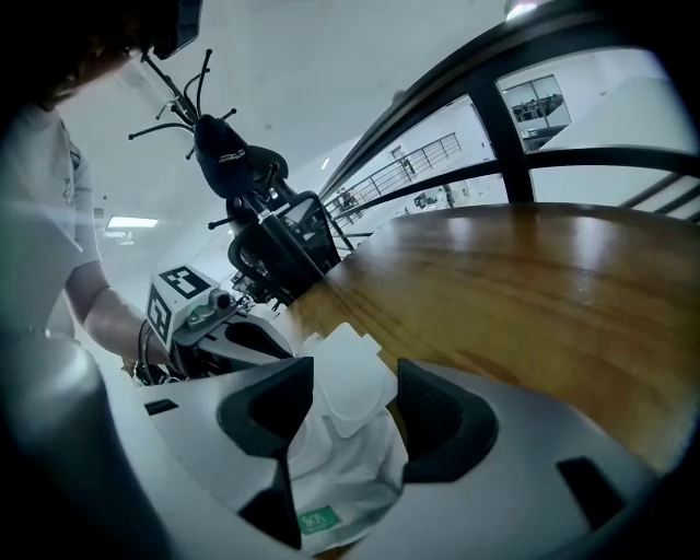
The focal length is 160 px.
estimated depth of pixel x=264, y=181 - 396 mm
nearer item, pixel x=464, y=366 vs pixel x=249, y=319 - pixel x=464, y=366
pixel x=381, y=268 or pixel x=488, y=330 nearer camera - pixel x=488, y=330
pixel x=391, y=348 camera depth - 168 mm
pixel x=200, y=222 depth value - 2968 mm
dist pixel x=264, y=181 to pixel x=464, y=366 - 565 mm
